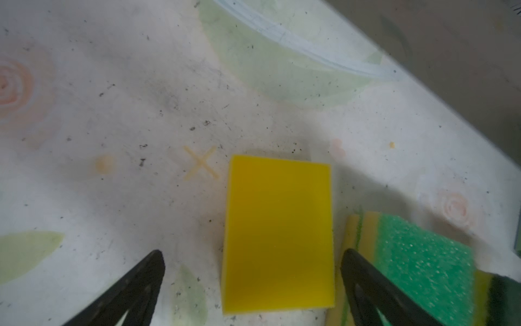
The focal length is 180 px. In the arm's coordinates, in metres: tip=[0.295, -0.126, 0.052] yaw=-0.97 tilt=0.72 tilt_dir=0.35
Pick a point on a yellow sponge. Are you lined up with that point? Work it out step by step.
Yellow sponge: pixel (277, 259)
Going straight down, the gripper lands at: (246, 254)
Gap right in the image ≈ 0.020 m
Gap up in the image ≈ -0.004 m
Image right, in the arm's axes = (cos(yaw), sin(yaw)) = (cos(-0.97), sin(-0.97)) = (0.565, -0.825)
Image up, in the arm's axes = (-sin(yaw), cos(yaw)) = (0.825, 0.565)
Move = gap right × image right + gap up × image up = 0.020 × (0.565, -0.825) + (-0.004) × (0.825, 0.565) = (0.008, -0.019) m
New position = tip + move = (0.295, -0.126) + (0.008, -0.019) = (0.303, -0.145) m
Length of the move = √(0.008² + (-0.019)²) = 0.021 m
Lined up (within 0.02 m)? 0.021 ≥ 0.02, so no
